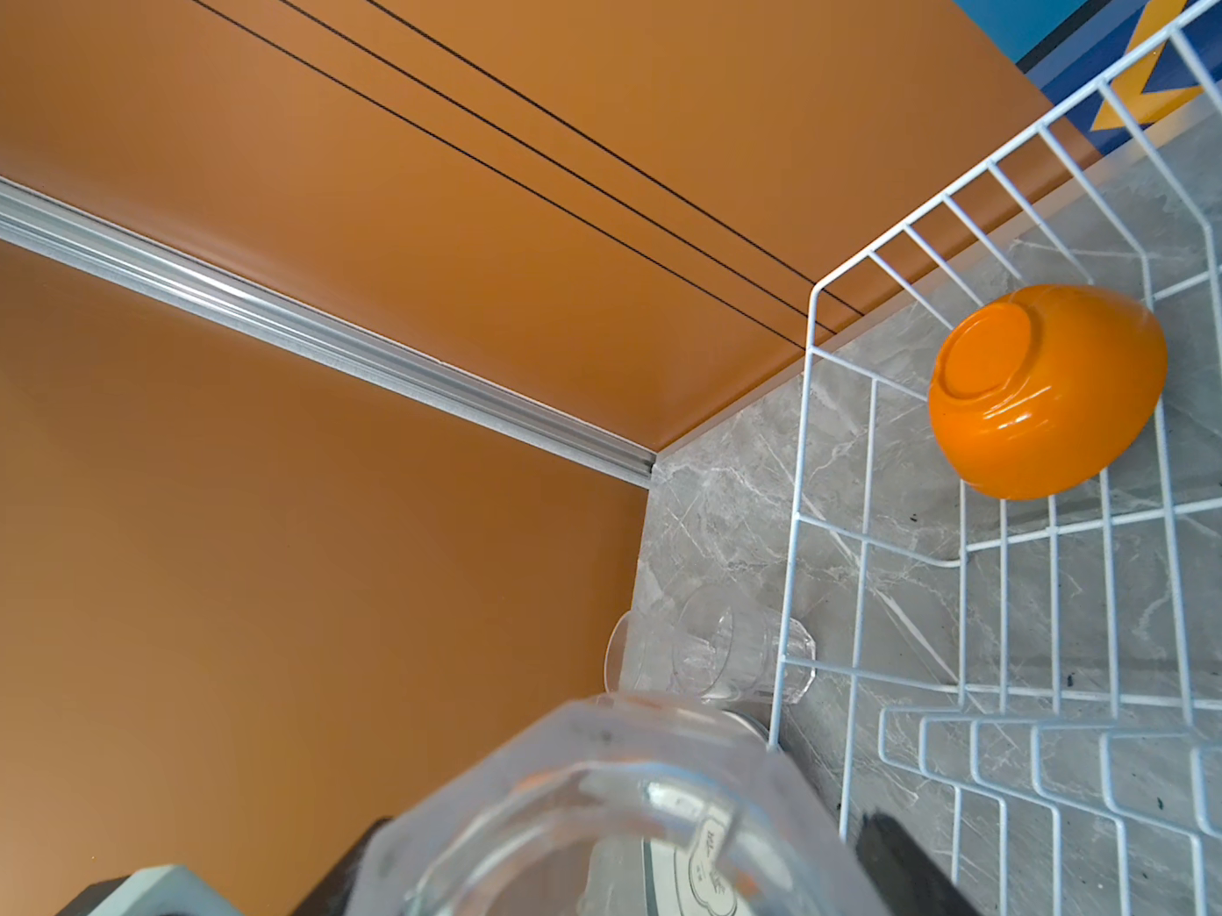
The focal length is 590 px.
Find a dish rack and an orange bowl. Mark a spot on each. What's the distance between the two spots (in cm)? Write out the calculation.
Dish rack: at (1157, 682), depth: about 27.6 cm
Orange bowl: at (1052, 363), depth: about 29.0 cm
Offset in the image plane: about 14.8 cm
Depth offset = 29.0 - 27.6 = 1.4 cm
Total distance = sqrt(offset in the image plane^2 + depth offset^2) = sqrt(14.8^2 + 1.4^2) = 14.9 cm
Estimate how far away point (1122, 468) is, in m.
0.32
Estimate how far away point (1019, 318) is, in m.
0.30
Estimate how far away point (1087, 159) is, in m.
0.41
